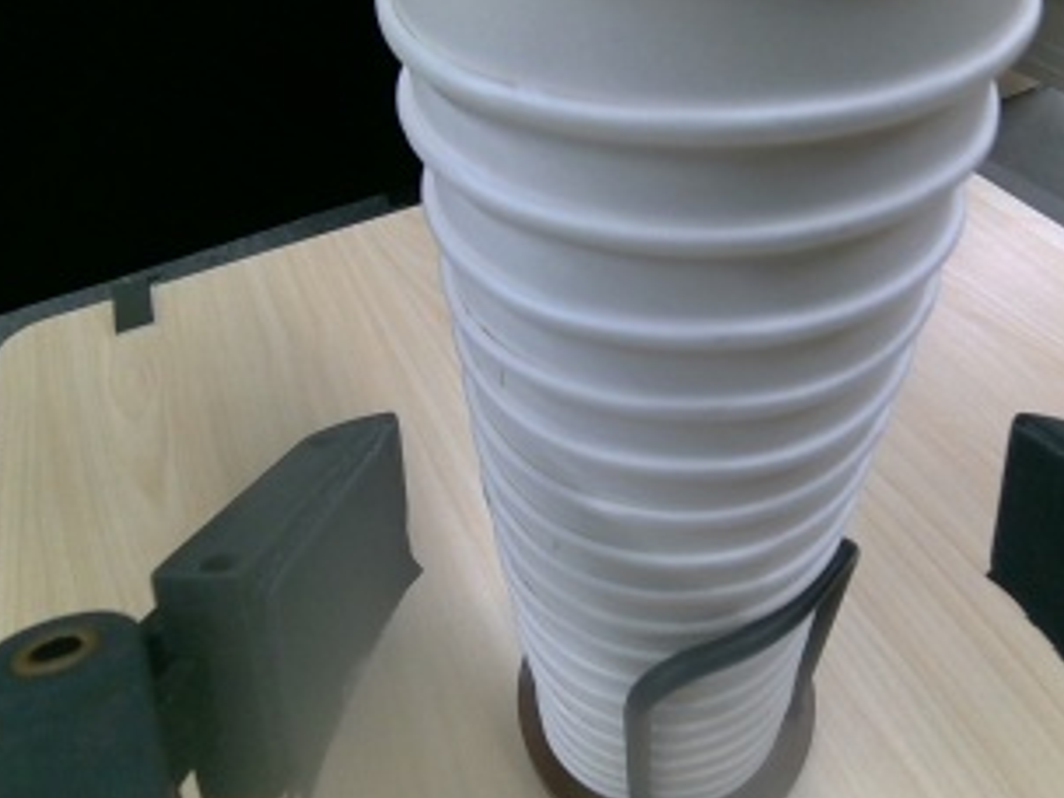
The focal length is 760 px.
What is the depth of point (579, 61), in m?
0.079
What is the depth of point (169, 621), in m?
0.063
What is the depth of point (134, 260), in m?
1.320
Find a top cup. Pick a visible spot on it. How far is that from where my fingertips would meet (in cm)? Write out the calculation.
Where the fingertips would meet: pixel (692, 449), depth ~ 11.2 cm
Top cup: pixel (687, 64), depth ~ 7.7 cm
Forward = object depth - fingertip depth = 7.7 - 11.2 = -3.5 cm
Right of the fingertips ~ -0.3 cm
Down from the fingertips ~ -4.1 cm
Distance = sqrt(forward**2 + right**2 + down**2) = sqrt((-3.5)**2 + (-0.3)**2 + (-4.1)**2) = 5.4 cm
